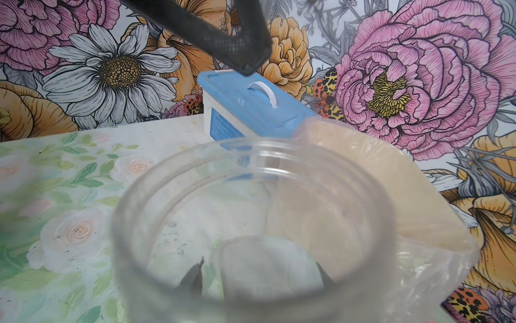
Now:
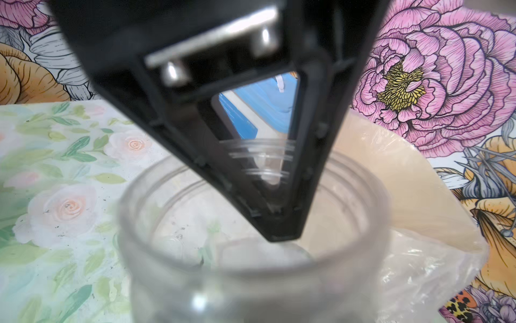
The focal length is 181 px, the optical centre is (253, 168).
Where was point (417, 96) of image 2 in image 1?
[403, 103]
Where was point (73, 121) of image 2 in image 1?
[81, 149]
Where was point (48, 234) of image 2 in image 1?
[59, 258]
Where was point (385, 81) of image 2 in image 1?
[372, 91]
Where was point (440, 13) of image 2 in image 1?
[415, 27]
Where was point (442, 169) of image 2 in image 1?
[436, 171]
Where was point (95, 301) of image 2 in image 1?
[104, 322]
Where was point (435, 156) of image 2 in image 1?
[427, 158]
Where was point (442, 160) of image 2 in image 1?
[435, 162]
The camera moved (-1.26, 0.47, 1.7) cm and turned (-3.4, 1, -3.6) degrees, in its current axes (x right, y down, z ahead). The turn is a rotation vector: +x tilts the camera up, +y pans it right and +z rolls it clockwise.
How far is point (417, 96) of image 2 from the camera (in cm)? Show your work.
Same point in image 1: (403, 103)
Lens distortion: small
With the camera's turn undone = (403, 103) rotated by (3.4, -1, 3.6) degrees = (405, 101)
Parallax in x = 405 − 417 = -12 px
Pixels from centre = 405 − 253 = 152 px
Depth = (focal length × move right − pixels from centre × move ahead) ÷ parallax = (181 × (-1.26) − 152 × 1.7) ÷ (-12) = (-228.06 − 258.4) ÷ (-12) = -486.46 ÷ (-12) = 40.5 cm
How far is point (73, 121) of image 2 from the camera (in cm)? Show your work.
Same point in image 1: (81, 149)
Lens distortion: small
With the camera's turn undone = (81, 149) rotated by (3.4, -1, 3.6) degrees = (75, 126)
Parallax in y = 126 − 121 = 5 px, too small to triangulate
Estimated depth ≈ 41.3 cm
